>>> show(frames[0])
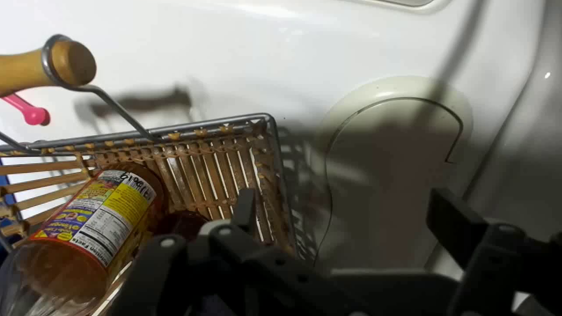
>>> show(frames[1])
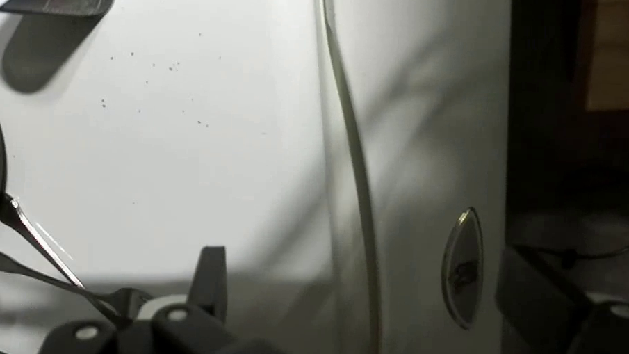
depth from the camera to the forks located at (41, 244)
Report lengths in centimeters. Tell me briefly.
Looks like 33.1 cm.

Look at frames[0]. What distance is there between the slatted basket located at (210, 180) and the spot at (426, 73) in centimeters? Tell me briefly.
Around 23.1 cm.

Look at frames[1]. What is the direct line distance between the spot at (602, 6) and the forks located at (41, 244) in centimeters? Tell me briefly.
That's roughly 43.3 cm.

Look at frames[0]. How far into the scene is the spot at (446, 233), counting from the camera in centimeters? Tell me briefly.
The depth is 14.3 cm.

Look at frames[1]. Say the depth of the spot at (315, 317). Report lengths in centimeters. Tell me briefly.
Depth: 33.4 cm.

